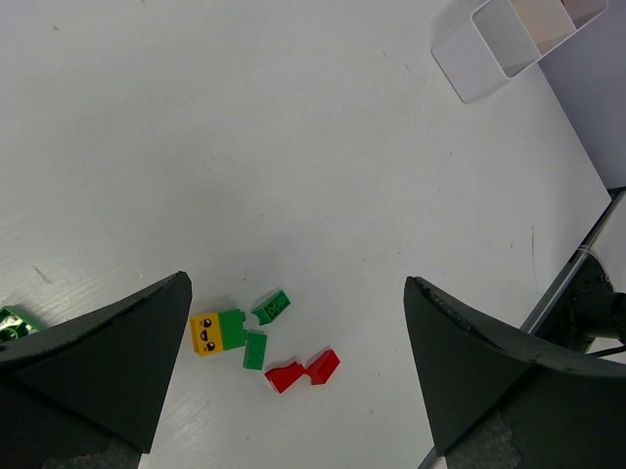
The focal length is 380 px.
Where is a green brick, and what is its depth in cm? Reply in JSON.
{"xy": [257, 341], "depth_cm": 34.8}
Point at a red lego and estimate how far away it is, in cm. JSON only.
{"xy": [320, 370], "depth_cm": 36.2}
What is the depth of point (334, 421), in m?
0.38
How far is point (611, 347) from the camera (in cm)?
57.9
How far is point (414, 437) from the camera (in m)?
0.41
